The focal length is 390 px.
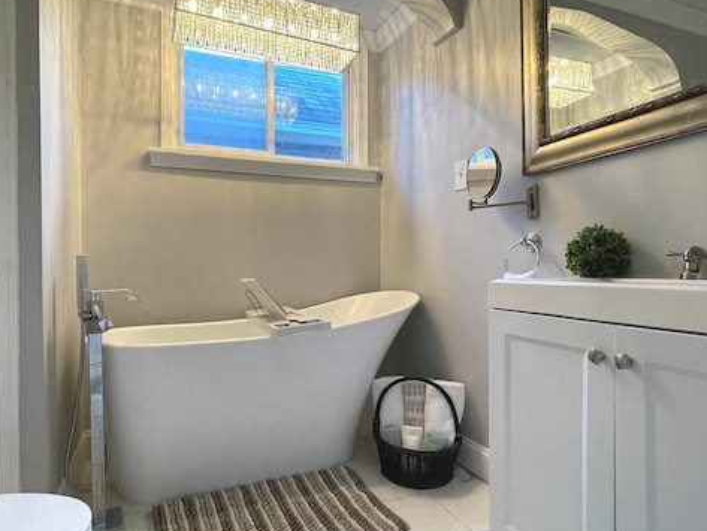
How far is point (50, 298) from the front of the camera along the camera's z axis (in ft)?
4.22

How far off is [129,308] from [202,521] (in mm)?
1069

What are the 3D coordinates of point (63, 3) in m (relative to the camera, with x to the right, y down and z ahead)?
(-1.19, -1.07, 1.53)

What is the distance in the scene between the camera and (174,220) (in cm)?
201

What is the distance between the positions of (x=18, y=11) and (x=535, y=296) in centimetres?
174

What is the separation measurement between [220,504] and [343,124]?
2.14m

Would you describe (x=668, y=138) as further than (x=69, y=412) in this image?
No

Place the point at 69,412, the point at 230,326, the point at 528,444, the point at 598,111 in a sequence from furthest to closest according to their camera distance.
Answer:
the point at 230,326 > the point at 69,412 > the point at 598,111 > the point at 528,444

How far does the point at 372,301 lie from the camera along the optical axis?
87.7 inches

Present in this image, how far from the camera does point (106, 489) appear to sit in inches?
59.8

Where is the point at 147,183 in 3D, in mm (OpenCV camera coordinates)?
(-1069, -423, 1951)

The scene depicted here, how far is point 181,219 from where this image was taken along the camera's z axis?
202cm

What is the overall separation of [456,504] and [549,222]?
1.09 meters

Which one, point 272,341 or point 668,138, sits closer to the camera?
point 668,138

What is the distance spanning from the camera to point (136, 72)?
1.95m

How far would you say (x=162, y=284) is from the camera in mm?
1972

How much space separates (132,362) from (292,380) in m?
0.58

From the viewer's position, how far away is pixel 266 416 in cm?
151

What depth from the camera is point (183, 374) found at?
1352 millimetres

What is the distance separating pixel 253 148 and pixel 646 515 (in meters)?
2.20

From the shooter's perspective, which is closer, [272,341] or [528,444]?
[528,444]

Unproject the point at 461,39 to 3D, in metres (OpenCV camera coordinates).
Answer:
(0.48, -1.03, 1.82)

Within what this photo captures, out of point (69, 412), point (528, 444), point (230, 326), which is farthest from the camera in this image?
point (230, 326)
